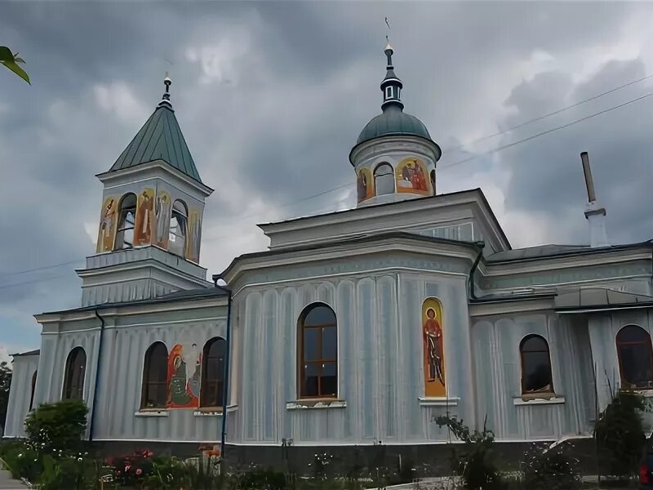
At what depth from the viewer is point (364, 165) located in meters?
20.7

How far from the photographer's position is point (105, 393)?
19310mm

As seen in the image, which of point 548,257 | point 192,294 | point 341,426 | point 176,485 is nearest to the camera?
point 176,485

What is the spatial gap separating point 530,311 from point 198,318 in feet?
32.1

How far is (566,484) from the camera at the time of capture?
9.18 meters

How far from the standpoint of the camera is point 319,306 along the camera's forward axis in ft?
48.0

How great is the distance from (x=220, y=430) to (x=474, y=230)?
30.0ft

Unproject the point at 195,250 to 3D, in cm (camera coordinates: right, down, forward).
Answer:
(-537, 22, 2469)

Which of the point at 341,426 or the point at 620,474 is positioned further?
the point at 341,426

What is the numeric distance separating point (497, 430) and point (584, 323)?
10.6 ft

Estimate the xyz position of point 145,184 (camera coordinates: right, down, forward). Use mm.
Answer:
(-6977, -2349, 23278)

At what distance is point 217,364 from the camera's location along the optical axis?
17.8 metres

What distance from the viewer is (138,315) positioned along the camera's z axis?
19.6 meters

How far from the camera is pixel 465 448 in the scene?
969cm

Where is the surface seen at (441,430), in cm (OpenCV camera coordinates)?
(253, 406, 1301)

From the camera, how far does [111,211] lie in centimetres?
2368

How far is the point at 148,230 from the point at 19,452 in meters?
10.4

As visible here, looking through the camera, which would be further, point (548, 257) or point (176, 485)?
point (548, 257)

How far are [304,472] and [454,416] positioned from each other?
11.5ft

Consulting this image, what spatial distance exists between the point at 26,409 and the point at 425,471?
16.6 m

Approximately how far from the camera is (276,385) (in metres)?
14.3

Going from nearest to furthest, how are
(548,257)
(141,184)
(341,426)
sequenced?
(341,426) → (548,257) → (141,184)

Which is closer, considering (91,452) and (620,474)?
(620,474)
